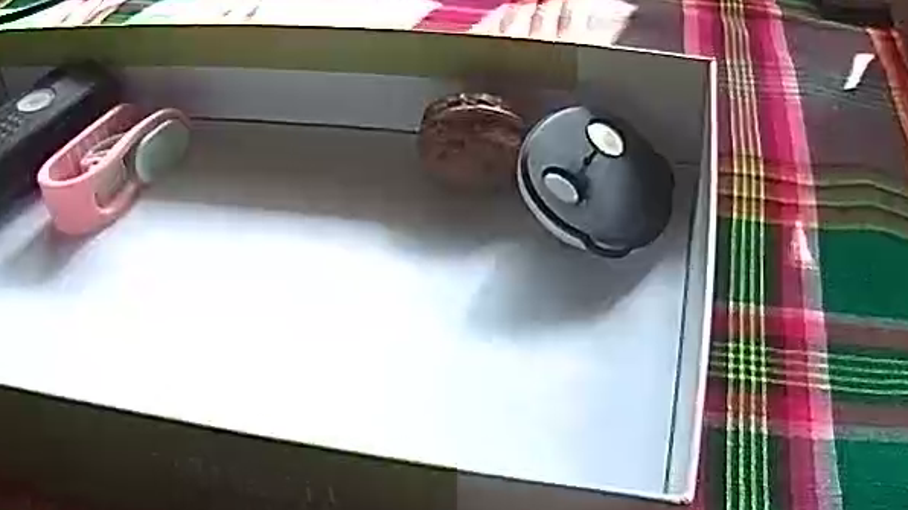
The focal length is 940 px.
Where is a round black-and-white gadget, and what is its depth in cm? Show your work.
Pixel: (593, 181)
Edges: (536, 124), (653, 241)
Span in the image = sqrt((653 - 536)**2 + (241 - 124)**2) = 165 px
Real span ~ 4.2 cm
Distance = focal length * real span / span in the image = 940 * 4.2 / 165 = 23.9 cm
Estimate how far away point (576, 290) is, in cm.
22.5
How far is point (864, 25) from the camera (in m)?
0.336
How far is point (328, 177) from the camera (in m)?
0.260
